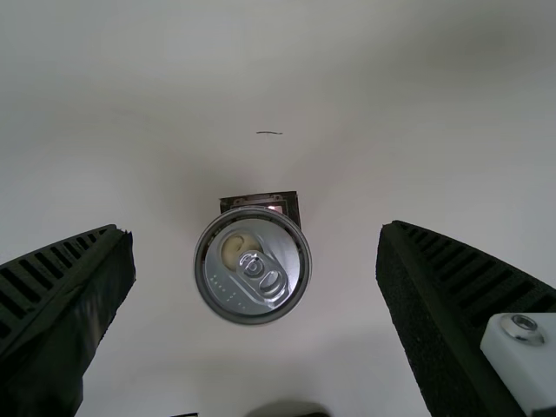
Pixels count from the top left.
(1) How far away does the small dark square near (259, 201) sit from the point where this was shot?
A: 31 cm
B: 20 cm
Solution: A: 31 cm
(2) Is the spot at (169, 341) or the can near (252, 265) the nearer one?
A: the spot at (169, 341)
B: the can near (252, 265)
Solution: B: the can near (252, 265)
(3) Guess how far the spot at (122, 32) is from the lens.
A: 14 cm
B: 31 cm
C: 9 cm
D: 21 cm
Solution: B: 31 cm
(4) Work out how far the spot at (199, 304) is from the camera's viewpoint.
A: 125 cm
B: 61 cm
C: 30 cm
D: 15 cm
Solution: C: 30 cm
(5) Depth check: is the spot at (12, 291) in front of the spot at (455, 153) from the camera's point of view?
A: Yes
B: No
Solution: A: Yes
